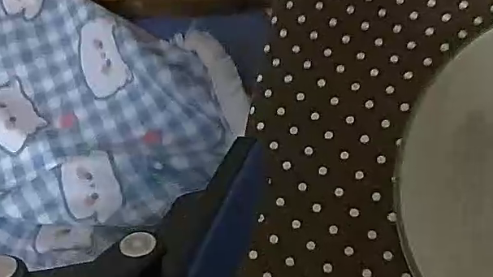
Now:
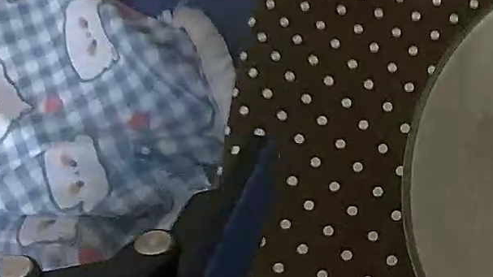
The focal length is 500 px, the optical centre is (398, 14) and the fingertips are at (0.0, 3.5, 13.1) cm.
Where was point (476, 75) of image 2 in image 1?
[456, 97]
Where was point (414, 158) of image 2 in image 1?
[403, 167]
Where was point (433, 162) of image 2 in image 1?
[421, 171]
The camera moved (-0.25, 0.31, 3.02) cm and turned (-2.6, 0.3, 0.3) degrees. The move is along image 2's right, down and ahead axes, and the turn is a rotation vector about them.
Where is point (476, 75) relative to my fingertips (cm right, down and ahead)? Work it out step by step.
Same point in image 1: (456, 97)
Lens distortion: small
Corrected for the turn = (456, 97) rotated by (2.6, -0.3, -0.3) degrees = (453, 74)
Disparity in x = 453 − 476 = -23 px
Pixels from centre = 453 − 398 = 55 px
Depth = (focal length × move right − pixels from centre × move ahead) ÷ disparity = (500 × (-0.25) − 55 × 3.02) ÷ (-23) = (-125 − 166.1) ÷ (-23) = -291.1 ÷ (-23) = 12.7 cm
Right of the camera = (x − centre x) × depth ÷ focal length = (476 − 398) × 12.7 ÷ 500 = 2.0 cm
Down from the camera = (y − centre y) × depth ÷ focal length = (75 − 14) × 12.7 ÷ 500 = 1.5 cm
Offset = (right, down, depth) − fingertips = (2.0, 1.5, 12.7) − (0.0, 3.5, 13.1) = (2.0, -2.0, -0.4) cm
Between the fingers? no
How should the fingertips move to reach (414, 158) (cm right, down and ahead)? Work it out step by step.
Same point in image 1: (403, 167)
Lens distortion: too large to triangulate
Depth ≈ 11.3 cm
Right of the camera = (x − centre x) × depth ÷ focal length = (414 − 398) × 11.3 ÷ 500 = 0.4 cm
Down from the camera = (y − centre y) × depth ÷ focal length = (158 − 14) × 11.3 ÷ 500 = 3.3 cm
Offset = (right, down, depth) − fingertips = (0.4, 3.3, 11.3) − (0.0, 3.5, 13.1) = (0.4, -0.2, -1.8) cm
Between the fingers? yes
